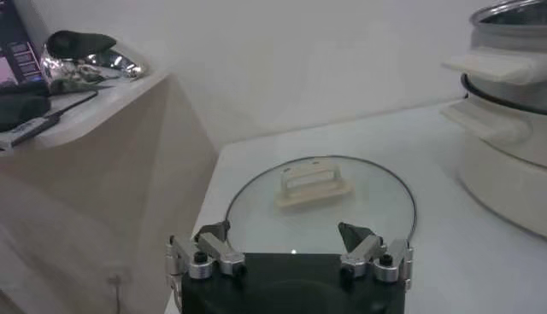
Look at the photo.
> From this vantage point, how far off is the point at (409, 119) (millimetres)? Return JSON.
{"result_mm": 605}
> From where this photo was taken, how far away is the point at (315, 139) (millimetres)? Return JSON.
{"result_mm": 618}
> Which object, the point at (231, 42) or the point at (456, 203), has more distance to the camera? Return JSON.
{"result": "point at (231, 42)"}
